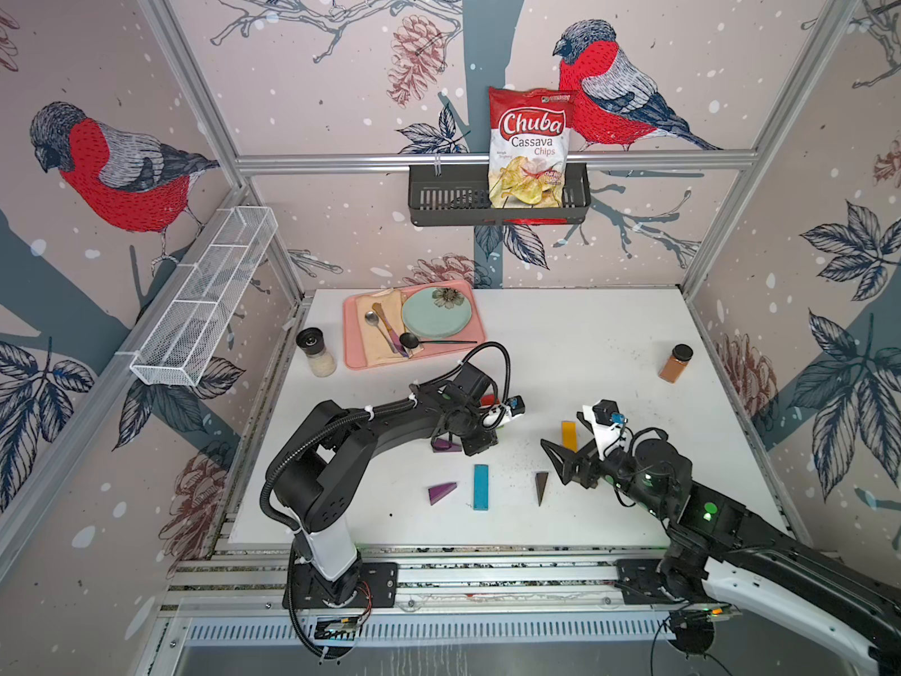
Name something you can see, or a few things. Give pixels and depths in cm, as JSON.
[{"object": "teal long block", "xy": [480, 471], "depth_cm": 87.7}, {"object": "brown spice jar black lid", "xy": [670, 371], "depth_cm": 99.1}, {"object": "silver spoon", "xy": [372, 316], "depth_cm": 114.5}, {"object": "beige napkin on tray", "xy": [378, 352], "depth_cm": 107.8}, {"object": "black ladle spoon", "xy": [407, 341], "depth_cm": 108.8}, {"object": "pink tray", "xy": [397, 321], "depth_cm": 113.8}]
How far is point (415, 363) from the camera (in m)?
1.059
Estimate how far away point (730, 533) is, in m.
0.534
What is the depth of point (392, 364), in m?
1.057
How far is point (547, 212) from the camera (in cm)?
88.8
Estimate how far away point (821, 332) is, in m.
0.804
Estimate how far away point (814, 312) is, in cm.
82.0
